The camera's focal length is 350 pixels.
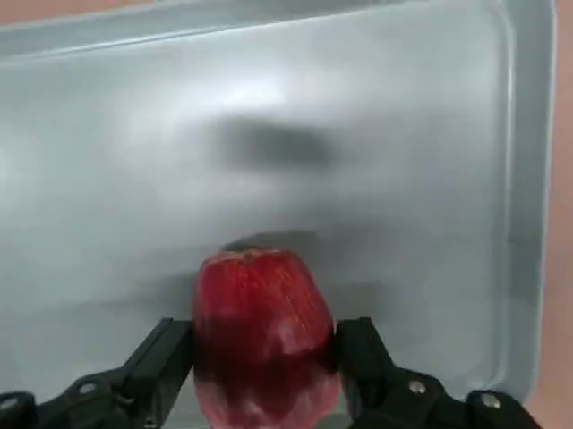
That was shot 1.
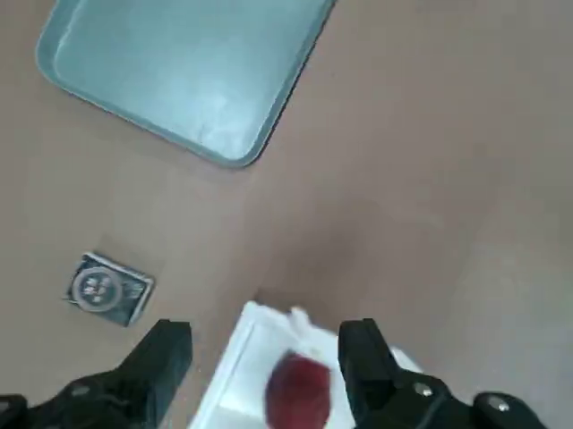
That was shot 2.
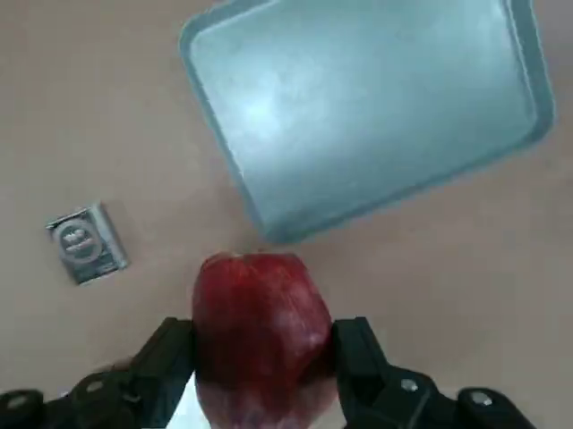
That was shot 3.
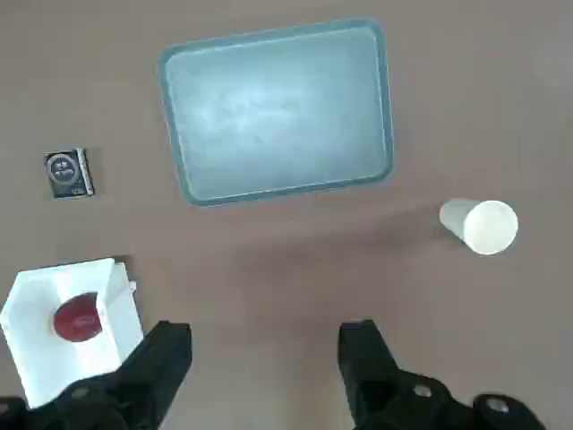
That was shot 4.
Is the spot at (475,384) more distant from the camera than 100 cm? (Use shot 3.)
No

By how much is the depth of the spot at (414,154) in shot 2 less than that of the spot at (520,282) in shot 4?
20.3 cm

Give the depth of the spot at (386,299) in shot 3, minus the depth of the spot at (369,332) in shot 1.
29.3 cm

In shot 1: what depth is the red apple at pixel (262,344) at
12.1 cm

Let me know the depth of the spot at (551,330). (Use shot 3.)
43.9 cm

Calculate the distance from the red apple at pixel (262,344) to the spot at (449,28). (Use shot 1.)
16.8 cm

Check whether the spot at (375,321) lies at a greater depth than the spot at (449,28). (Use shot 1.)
Yes

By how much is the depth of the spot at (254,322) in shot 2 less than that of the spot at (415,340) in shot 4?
24.0 cm

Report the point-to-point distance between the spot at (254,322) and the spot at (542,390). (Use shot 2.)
40.1 cm

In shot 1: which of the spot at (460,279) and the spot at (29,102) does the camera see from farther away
The spot at (460,279)

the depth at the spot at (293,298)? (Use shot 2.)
41.2 cm

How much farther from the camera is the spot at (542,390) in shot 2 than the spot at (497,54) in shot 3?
9.3 cm

